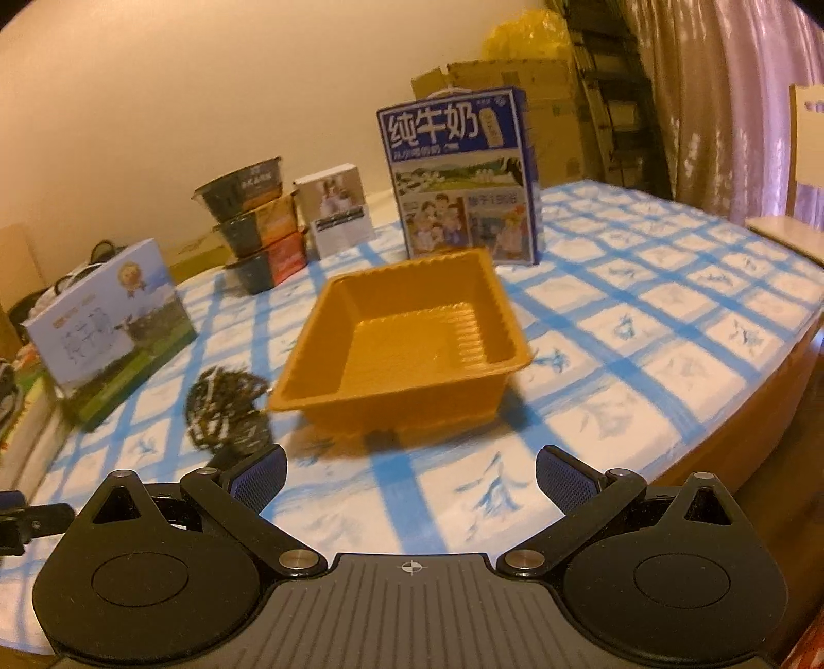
Operator: How wide must the gripper open to fit around the light orange tray seen at (x=330, y=319)?
Robot: 8.5 in
